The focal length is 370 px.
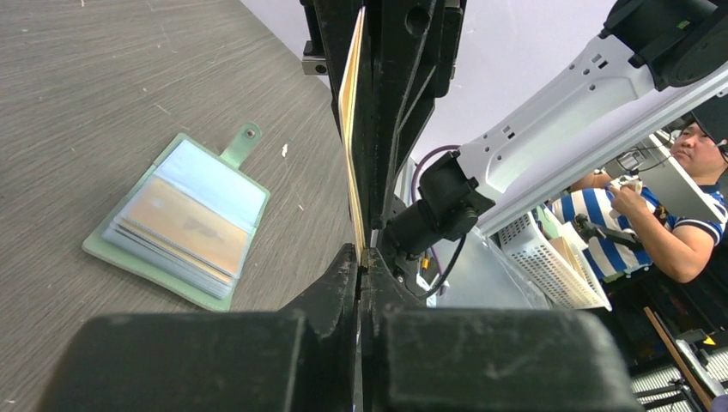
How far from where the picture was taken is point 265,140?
0.456 m

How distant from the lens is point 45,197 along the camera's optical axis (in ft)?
0.783

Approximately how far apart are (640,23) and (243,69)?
1.508 ft

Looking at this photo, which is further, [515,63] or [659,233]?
[659,233]

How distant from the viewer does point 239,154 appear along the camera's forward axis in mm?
387

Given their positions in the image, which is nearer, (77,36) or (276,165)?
(77,36)

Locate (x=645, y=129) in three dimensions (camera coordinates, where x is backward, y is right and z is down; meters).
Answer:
(-0.679, 0.521, -0.147)

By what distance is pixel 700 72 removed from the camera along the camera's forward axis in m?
0.335

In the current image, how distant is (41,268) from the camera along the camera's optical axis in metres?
0.214

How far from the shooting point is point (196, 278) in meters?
0.266

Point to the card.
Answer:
(348, 112)

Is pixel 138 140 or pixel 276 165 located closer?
pixel 138 140

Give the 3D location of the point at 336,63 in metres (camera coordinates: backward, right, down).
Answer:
(-0.139, -0.010, -0.054)

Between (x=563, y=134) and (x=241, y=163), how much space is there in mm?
343

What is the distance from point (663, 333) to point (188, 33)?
3.208 metres

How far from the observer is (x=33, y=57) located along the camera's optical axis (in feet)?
0.960

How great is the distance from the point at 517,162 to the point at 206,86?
14.56 inches

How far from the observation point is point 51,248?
0.224 m
